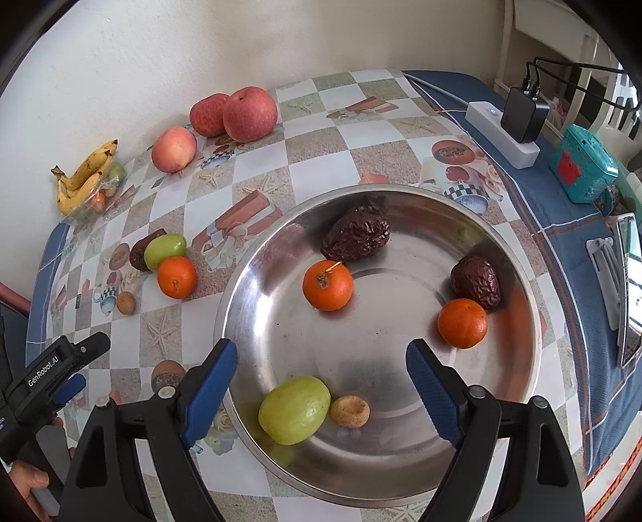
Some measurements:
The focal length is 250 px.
| farther object (the steel bowl near column 280, row 321 | the point at column 414, row 449) | The steel bowl near column 280, row 321 |
| the point at column 427, row 333 camera depth | 6.7 inches |
| the point at column 245, row 258 range from camera | 7.2 inches |
| dist the steel bowl near column 280, row 321 to the point at column 473, row 275 | 5.9 inches |
| the point at column 201, row 333 z distance from camera | 7.9 inches |
| spatial distance the point at column 245, row 258 to the point at column 201, row 333 | 3.3 inches |
| estimated 3D distance, the point at column 502, row 409 to the point at column 414, row 449 | 4.3 inches |
| the point at column 349, row 259 depth from viewpoint | 7.5 inches |
